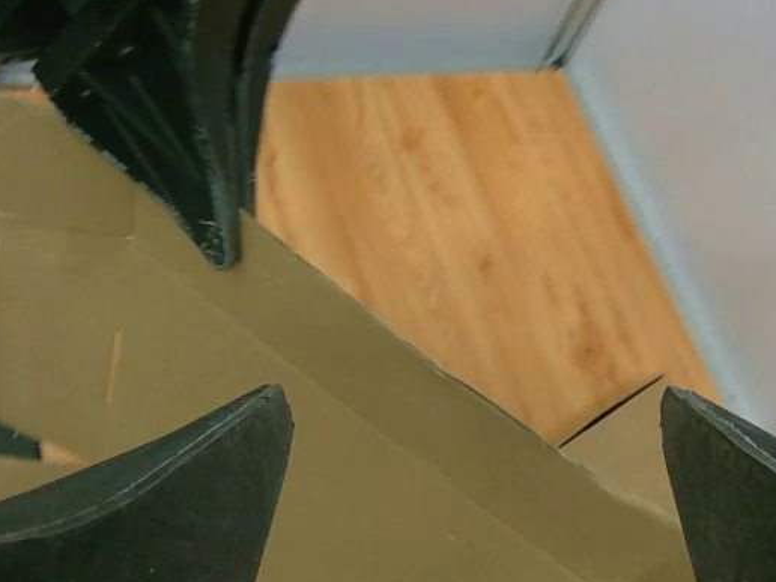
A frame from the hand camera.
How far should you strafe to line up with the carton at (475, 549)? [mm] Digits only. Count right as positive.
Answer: 4
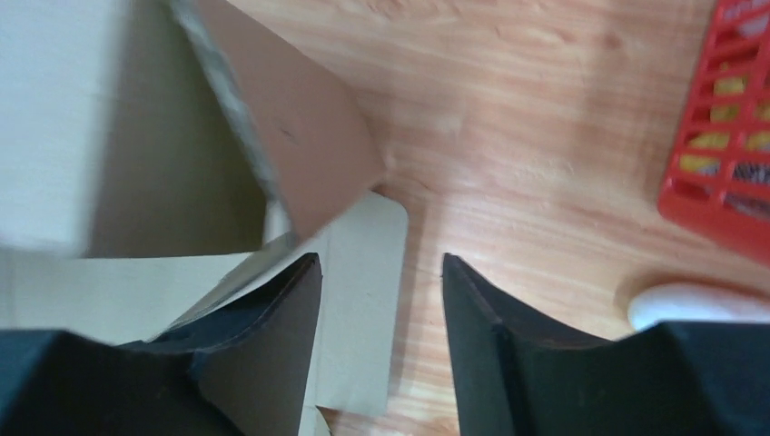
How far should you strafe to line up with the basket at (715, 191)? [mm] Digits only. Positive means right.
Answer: 179
